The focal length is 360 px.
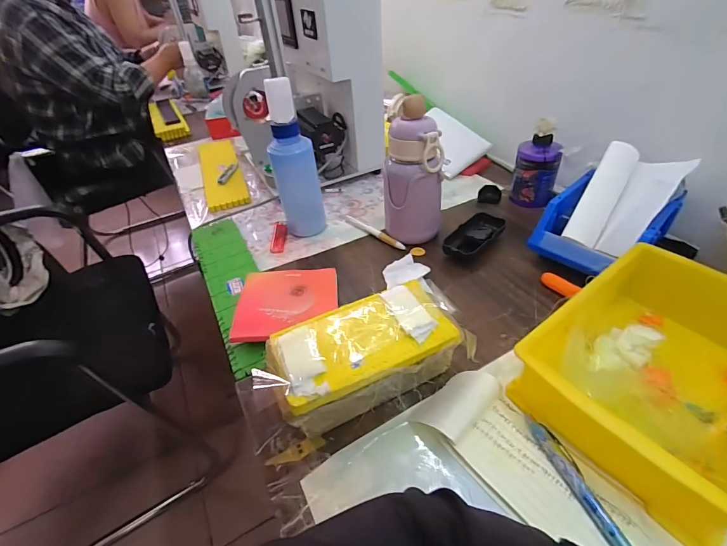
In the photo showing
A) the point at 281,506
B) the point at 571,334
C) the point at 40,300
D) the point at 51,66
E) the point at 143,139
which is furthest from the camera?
the point at 143,139

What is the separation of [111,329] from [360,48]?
2.591 feet

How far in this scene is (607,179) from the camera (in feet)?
1.611

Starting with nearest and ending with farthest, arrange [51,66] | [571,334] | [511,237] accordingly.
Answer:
[571,334]
[511,237]
[51,66]

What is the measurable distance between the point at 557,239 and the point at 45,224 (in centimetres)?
156.7

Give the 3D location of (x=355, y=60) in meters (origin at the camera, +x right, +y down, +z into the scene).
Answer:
(-0.013, -0.353, 0.604)

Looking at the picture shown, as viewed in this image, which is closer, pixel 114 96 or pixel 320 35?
pixel 320 35

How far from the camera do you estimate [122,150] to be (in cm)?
127.5

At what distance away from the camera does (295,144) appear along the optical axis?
1.726ft

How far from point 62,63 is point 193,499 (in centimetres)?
125.6

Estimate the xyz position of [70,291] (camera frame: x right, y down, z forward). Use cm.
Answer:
(-72.3, 4.5, 89.4)

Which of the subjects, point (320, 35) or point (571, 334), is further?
point (320, 35)

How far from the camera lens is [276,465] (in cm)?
32.1

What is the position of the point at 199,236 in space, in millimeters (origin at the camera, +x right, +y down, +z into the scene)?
(-274, -61, 607)

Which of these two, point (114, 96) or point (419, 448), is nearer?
point (419, 448)

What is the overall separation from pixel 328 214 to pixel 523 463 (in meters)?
0.477

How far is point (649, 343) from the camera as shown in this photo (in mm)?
356

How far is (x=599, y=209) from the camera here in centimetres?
48.9

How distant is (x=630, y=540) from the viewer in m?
0.266

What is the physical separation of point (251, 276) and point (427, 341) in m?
0.286

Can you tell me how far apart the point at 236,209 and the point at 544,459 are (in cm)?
61.1

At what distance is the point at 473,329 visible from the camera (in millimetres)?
427

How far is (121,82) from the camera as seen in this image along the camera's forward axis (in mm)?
1138
